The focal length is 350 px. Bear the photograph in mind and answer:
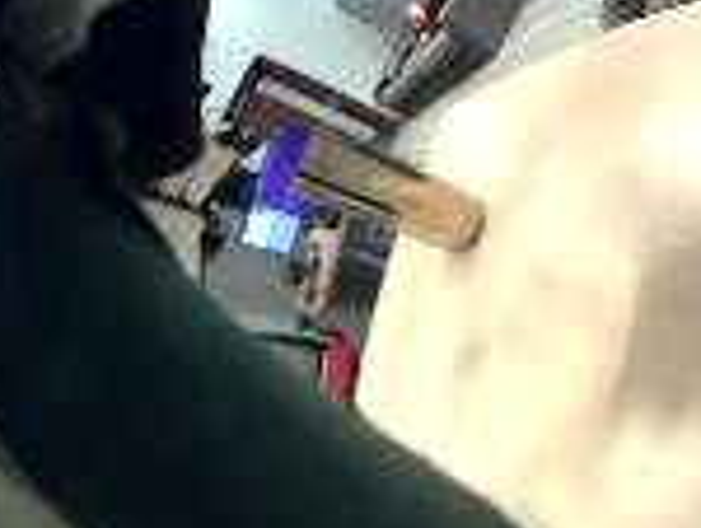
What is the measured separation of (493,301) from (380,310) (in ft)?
1.411

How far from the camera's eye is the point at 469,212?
20.39 inches

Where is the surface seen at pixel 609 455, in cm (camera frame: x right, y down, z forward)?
(19.9, 16.9, 21.4)

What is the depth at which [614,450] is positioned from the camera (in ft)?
0.692

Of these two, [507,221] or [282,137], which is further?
[282,137]

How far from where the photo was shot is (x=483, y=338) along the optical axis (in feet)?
1.452

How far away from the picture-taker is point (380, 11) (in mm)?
3887

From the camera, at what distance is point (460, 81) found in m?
2.900

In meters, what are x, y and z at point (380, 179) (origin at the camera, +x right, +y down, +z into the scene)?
(0.036, -0.112, 0.496)

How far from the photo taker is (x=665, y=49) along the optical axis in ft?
0.875

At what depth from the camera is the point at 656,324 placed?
0.205 metres

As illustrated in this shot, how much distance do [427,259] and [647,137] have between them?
46.6cm

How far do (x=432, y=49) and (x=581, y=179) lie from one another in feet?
9.908

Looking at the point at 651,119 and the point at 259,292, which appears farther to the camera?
the point at 259,292

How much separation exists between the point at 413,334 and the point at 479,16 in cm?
277.4

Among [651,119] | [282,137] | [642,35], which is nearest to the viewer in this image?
[651,119]

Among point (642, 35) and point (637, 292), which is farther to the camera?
point (642, 35)

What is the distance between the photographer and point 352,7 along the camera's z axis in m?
3.949

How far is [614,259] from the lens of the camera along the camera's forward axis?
0.879ft

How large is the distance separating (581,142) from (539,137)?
0.099 m

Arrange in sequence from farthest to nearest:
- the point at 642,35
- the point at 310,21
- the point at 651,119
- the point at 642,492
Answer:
the point at 310,21 → the point at 642,35 → the point at 651,119 → the point at 642,492

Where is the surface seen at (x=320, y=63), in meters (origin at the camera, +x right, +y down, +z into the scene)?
(-0.548, -2.211, 4.042)

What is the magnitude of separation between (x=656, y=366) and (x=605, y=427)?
3.00 inches
